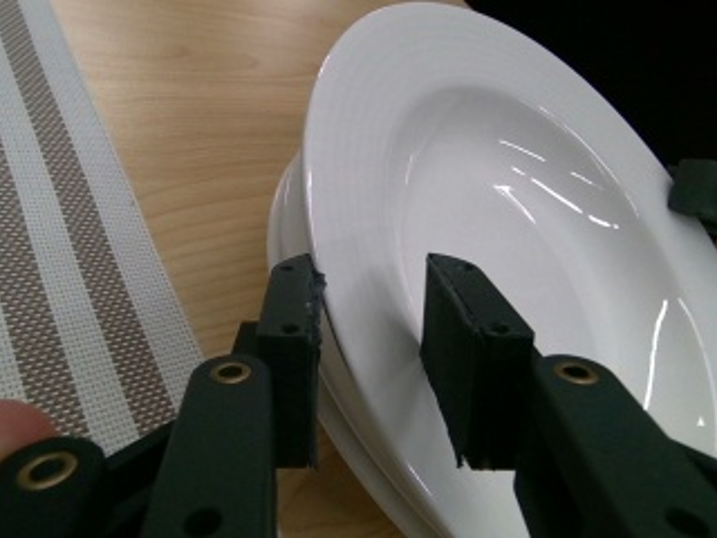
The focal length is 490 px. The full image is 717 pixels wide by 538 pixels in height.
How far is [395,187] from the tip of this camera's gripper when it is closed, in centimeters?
5.0

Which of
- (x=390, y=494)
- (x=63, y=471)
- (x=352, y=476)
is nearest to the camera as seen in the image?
(x=63, y=471)

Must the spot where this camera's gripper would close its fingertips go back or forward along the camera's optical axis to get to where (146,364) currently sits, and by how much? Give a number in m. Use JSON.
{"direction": "forward", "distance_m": 0.025}

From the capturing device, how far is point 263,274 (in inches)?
7.15

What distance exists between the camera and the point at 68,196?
0.520 feet

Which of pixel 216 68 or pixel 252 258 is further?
pixel 216 68

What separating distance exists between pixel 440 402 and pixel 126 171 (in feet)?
0.485

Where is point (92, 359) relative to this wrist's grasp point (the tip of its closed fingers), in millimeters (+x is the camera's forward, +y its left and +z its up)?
(18, 78, -19)

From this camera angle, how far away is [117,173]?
17.5 centimetres

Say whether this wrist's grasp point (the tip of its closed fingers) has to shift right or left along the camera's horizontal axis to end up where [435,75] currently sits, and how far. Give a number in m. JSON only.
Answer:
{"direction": "right", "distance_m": 0.023}

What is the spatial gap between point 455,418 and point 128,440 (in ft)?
0.295

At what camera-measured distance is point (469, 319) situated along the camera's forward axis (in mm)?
77

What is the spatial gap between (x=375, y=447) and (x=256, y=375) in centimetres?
3.6

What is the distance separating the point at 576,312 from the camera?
0.679ft

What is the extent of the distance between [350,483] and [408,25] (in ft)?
0.503

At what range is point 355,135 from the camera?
4.84 inches

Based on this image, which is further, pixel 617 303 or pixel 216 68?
pixel 216 68

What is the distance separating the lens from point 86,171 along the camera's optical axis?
0.168 m

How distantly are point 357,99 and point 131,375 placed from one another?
100 mm

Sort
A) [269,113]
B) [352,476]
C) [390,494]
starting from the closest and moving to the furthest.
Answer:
[390,494] → [352,476] → [269,113]

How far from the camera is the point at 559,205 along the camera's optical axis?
213 mm

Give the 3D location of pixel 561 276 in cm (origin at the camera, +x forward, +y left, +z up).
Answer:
(20.7, -8.4, -0.3)

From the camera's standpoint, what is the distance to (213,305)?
0.162 m

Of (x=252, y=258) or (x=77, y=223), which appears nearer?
(x=77, y=223)

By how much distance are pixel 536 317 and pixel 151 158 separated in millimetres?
165

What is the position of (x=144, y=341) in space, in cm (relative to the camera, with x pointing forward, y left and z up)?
(14.2, 6.4, -2.2)

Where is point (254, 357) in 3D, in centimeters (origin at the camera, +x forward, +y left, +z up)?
(7.1, 1.5, -1.3)
